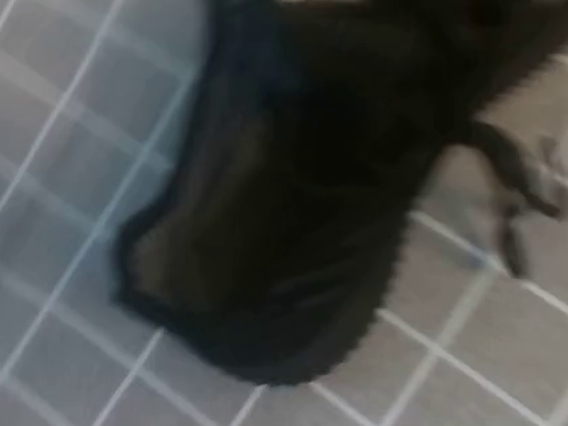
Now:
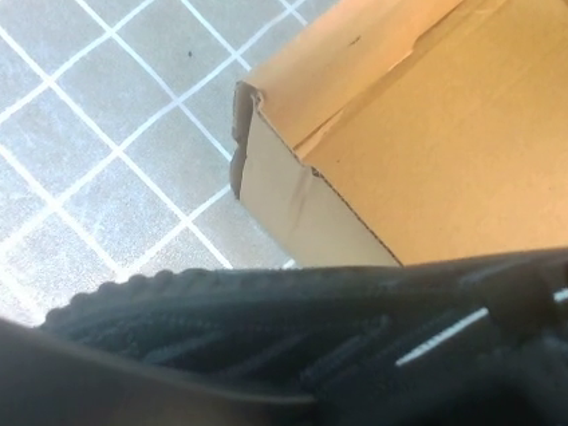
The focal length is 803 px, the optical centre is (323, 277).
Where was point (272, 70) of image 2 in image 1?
out of view
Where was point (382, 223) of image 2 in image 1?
out of view
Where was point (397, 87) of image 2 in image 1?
out of view
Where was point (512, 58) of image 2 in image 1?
out of view
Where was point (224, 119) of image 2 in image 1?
out of view
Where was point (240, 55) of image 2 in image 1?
out of view
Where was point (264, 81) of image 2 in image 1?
out of view
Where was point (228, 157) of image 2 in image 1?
out of view
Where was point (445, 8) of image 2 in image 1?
out of view
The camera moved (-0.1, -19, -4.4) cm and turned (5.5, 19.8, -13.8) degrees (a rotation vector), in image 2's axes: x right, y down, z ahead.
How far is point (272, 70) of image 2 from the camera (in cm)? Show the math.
Match in image 1: out of view, so can't triangulate
Depth ≈ 27.7 cm
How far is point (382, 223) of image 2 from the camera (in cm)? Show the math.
Match in image 1: out of view, so can't triangulate
Depth ≈ 38.1 cm
